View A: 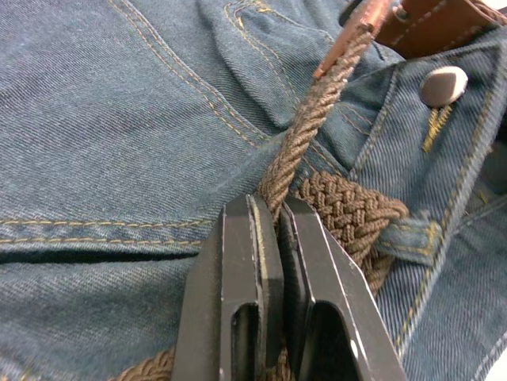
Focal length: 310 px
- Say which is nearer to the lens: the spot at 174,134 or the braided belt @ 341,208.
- It looks like the braided belt @ 341,208 is nearer.
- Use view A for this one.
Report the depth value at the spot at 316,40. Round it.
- Estimated at 14 cm.
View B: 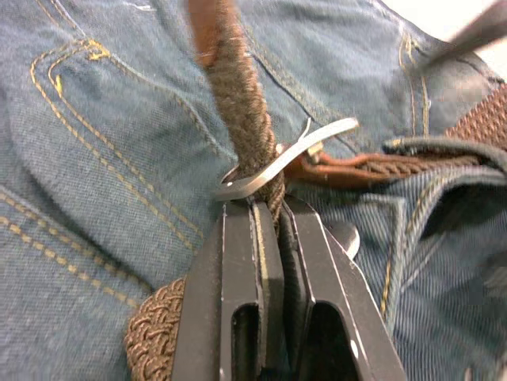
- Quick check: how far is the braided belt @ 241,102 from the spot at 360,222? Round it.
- About 5 cm, straight-line.
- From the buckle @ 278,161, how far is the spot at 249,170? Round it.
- Just about 1 cm.
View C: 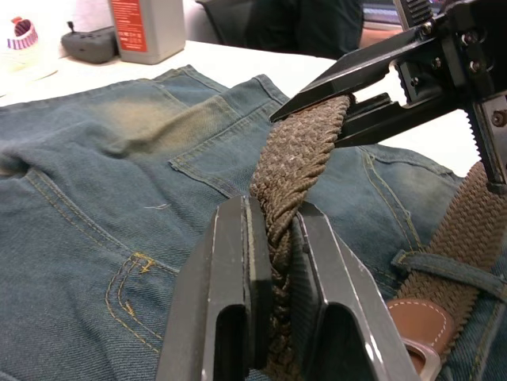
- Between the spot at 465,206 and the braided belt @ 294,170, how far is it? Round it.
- Close to 18 cm.
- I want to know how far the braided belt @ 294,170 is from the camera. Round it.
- Depth: 8 cm.
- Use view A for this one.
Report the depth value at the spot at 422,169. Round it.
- About 10 cm from the camera.
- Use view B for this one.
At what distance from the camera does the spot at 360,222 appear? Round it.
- The camera is 9 cm from the spot at 360,222.
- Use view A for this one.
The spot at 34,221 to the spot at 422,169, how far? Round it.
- It's about 11 cm.
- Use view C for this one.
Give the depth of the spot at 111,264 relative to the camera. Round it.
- 20 cm or so.
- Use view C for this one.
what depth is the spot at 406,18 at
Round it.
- Its depth is about 15 cm.
